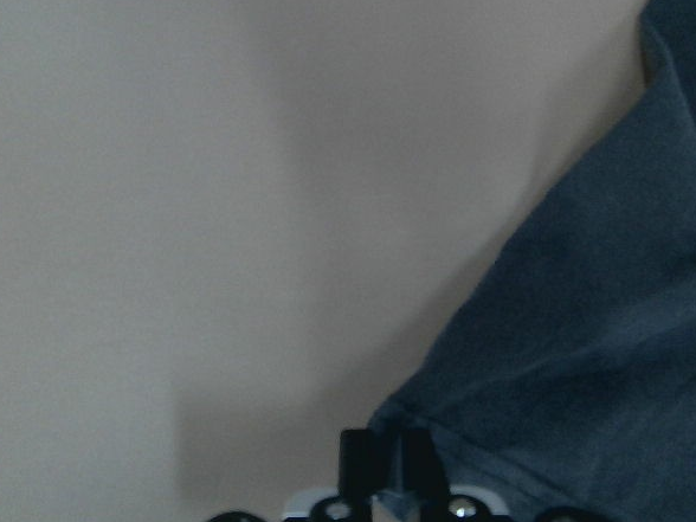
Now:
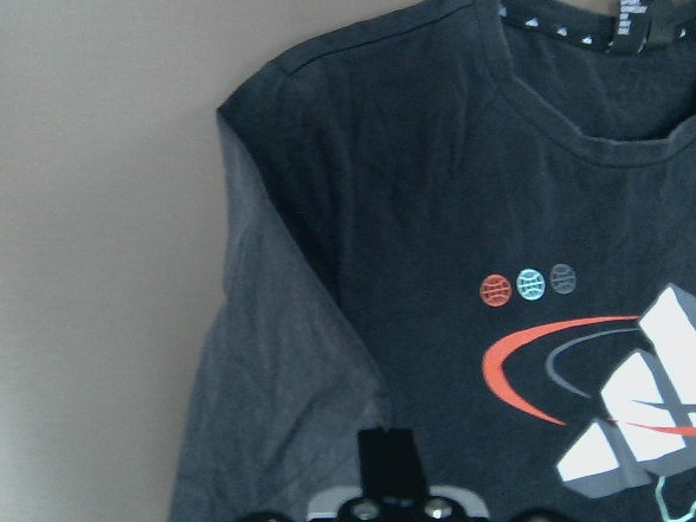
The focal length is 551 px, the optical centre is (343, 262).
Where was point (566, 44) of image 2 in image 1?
out of view
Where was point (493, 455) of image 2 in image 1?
out of view
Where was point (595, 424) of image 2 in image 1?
out of view
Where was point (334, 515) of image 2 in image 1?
on the gripper
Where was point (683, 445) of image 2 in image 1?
out of view
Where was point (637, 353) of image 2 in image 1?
out of view
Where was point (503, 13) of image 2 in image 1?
out of view
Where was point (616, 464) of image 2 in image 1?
out of view
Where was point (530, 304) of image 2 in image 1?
out of view
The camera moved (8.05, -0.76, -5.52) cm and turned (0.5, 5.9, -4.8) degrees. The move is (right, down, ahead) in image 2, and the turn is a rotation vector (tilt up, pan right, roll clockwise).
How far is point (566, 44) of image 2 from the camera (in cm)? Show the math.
In image 1: out of view, so can't triangulate
Estimated depth ≈ 32.4 cm
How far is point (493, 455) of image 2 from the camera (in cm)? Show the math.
In image 1: out of view, so can't triangulate
Estimated depth ≈ 29.3 cm
